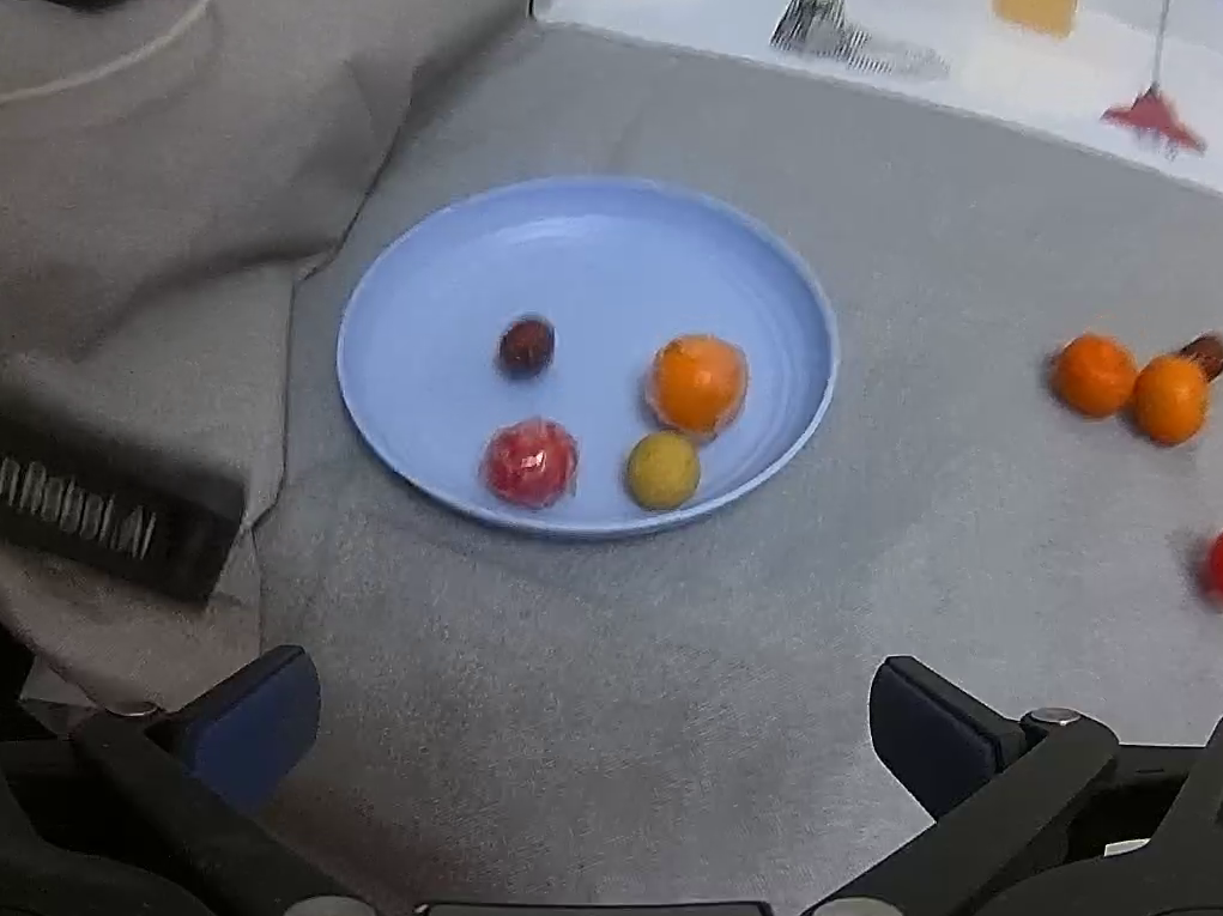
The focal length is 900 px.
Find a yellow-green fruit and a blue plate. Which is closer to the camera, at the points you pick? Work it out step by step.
Yellow-green fruit: pixel (665, 469), depth ≈ 30.8 cm
Blue plate: pixel (483, 246), depth ≈ 39.8 cm
Comparison: 30.8 < 39.8
Closer to the camera: yellow-green fruit
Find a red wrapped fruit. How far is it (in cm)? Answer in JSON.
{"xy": [528, 463], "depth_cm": 30.4}
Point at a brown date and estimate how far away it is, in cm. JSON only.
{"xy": [526, 346], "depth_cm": 34.3}
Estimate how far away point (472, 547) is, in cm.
30.8
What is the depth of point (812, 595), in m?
0.296
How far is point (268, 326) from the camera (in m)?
0.362
